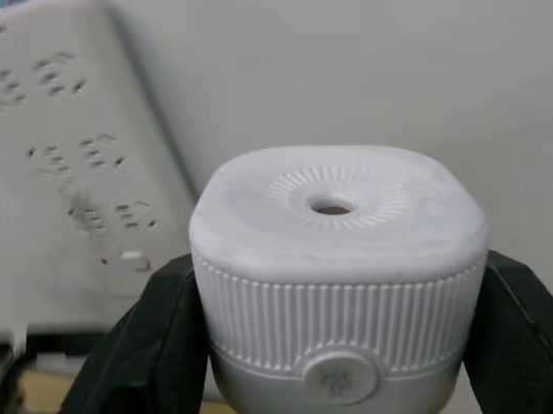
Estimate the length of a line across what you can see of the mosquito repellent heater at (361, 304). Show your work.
Physical span ≈ 4.9 cm
Opposite edges: (202, 304), (475, 304)
Apparent span = 475 − 202 = 273 px
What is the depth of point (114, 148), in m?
0.22
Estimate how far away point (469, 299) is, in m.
0.07
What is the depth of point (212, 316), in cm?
7.3
